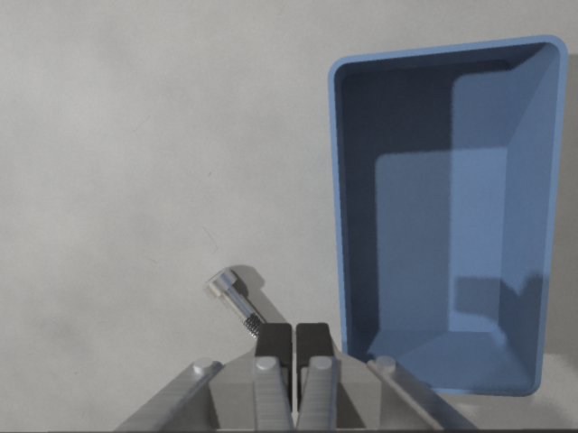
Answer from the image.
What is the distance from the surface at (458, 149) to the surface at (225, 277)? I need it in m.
0.109 m
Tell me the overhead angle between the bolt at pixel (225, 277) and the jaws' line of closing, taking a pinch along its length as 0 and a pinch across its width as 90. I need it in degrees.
51 deg
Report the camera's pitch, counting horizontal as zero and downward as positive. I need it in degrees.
72 deg
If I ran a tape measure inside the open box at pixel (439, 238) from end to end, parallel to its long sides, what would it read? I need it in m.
0.110 m
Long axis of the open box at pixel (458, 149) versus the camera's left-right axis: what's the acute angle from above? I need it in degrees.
85 deg
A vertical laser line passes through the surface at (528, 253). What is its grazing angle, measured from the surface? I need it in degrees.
0 deg
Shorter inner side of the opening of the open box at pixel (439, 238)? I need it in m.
0.061 m
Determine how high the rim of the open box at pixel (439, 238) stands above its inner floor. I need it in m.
0.038 m
